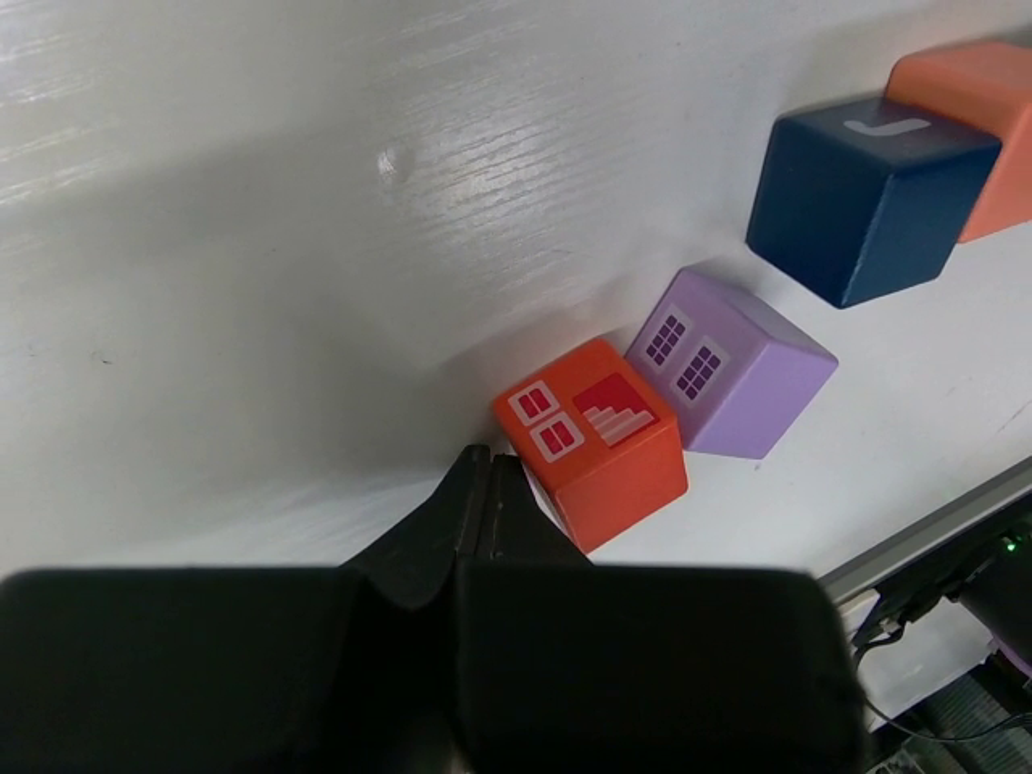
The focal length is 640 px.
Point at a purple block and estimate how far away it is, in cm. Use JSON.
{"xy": [744, 371], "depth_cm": 12.7}
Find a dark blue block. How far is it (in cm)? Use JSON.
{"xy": [873, 184], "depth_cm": 11.3}
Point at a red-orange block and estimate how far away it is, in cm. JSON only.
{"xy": [586, 423], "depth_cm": 12.8}
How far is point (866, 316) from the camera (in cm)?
18.8
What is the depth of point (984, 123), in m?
0.119
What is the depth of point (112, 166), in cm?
8.2
